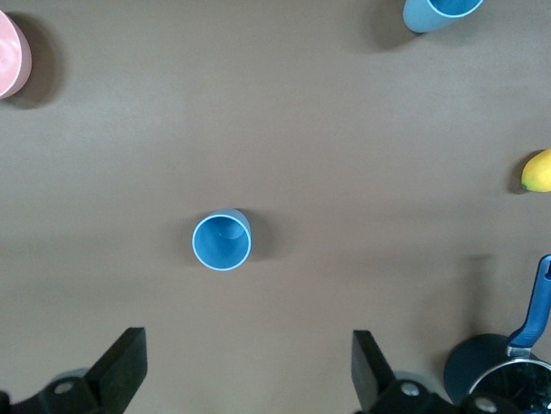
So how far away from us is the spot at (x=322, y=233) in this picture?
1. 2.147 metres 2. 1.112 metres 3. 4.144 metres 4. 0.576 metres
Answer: 4. 0.576 metres
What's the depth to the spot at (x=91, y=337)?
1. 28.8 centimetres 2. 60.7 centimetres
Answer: 2. 60.7 centimetres
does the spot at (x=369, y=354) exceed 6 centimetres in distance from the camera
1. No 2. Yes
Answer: 2. Yes
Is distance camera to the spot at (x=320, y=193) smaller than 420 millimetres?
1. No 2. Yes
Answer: 1. No
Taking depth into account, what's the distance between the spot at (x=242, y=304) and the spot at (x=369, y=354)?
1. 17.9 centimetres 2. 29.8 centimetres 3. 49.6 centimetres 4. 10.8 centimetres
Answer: 3. 49.6 centimetres
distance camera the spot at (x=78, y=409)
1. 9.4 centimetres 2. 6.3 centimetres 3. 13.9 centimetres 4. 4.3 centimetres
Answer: 1. 9.4 centimetres
